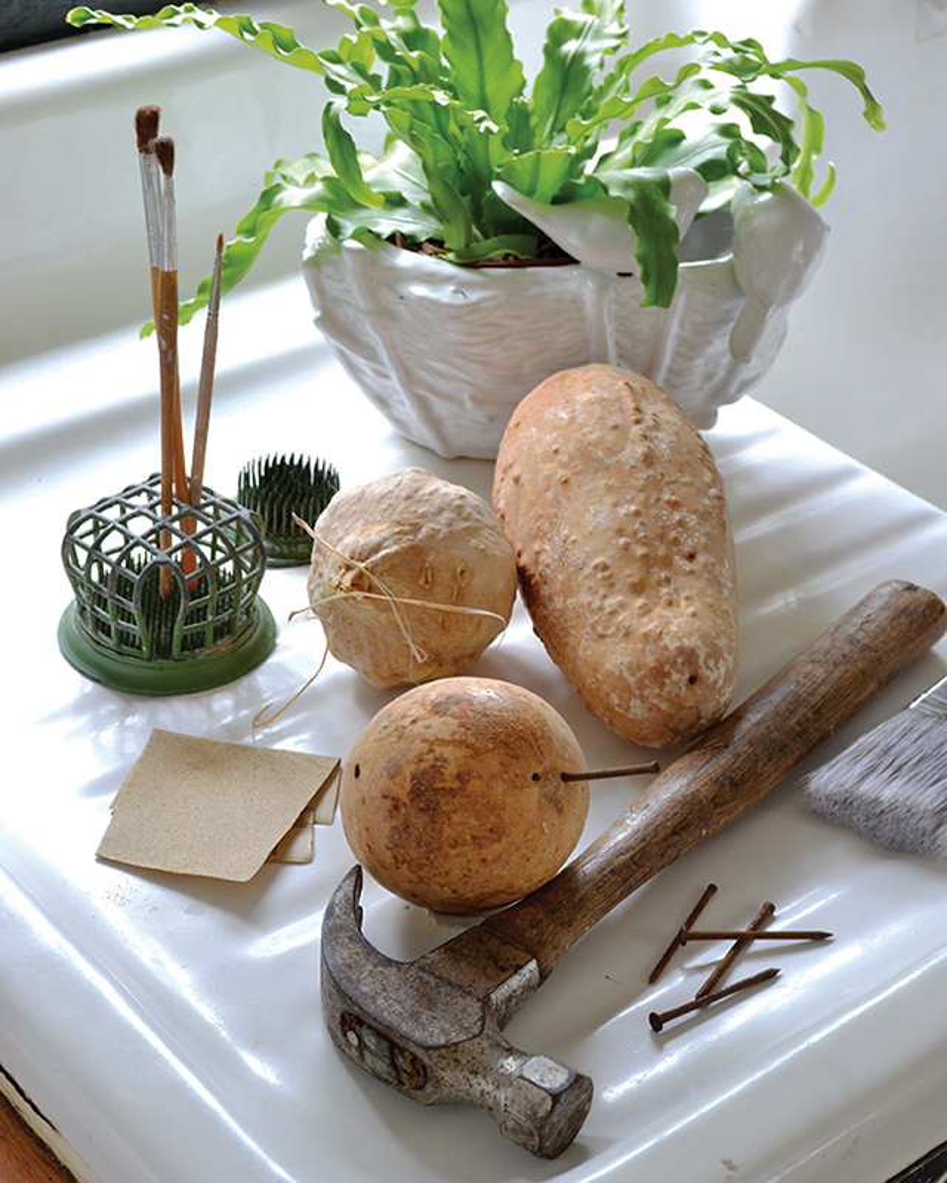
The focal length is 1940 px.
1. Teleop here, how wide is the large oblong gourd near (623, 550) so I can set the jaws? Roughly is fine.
Approximately 0.10m.
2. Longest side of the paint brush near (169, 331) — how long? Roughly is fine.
Approximately 0.20m.
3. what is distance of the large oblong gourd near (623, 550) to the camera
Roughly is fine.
Approximately 0.86m.
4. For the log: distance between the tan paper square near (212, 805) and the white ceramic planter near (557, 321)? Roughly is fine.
Approximately 0.31m.
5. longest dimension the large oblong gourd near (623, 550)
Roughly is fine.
Approximately 0.18m.
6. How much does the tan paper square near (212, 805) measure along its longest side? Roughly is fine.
Approximately 0.10m.
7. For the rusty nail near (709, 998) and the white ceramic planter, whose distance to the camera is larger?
The white ceramic planter.
